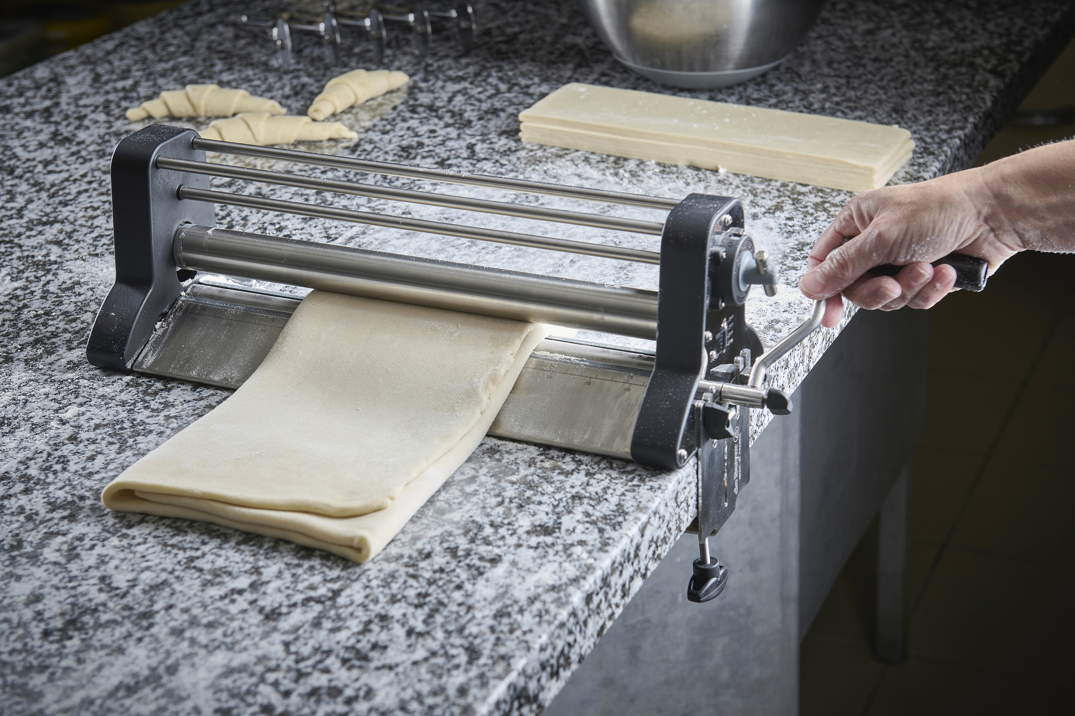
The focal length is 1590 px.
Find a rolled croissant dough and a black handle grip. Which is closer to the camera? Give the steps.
Rolled croissant dough: at (338, 426), depth ~ 100.2 cm
Black handle grip: at (954, 260), depth ~ 114.4 cm
Depths: 100.2 < 114.4
Closer: rolled croissant dough
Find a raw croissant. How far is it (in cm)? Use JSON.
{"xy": [274, 129], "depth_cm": 149.3}
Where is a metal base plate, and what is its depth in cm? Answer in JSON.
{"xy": [532, 408], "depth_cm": 102.1}
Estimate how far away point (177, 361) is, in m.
1.09
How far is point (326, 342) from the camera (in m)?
1.05
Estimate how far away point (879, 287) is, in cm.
113.8
